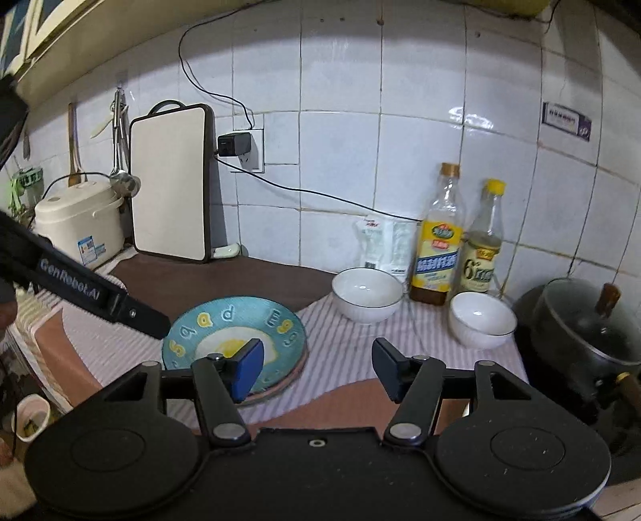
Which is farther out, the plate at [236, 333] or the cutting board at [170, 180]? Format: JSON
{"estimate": "cutting board"}
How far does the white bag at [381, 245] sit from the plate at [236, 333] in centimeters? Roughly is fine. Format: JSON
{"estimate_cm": 31}
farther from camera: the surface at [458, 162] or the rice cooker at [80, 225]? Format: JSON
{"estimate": "rice cooker at [80, 225]"}
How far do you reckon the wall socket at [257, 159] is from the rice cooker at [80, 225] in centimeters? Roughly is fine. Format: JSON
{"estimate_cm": 48}
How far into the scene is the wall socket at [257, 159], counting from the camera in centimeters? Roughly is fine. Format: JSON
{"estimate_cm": 58}
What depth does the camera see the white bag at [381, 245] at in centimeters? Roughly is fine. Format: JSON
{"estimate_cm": 55}
